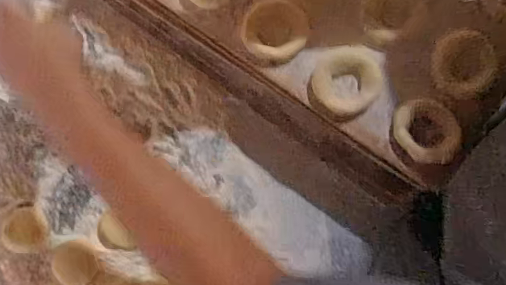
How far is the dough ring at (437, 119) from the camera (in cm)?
43.0
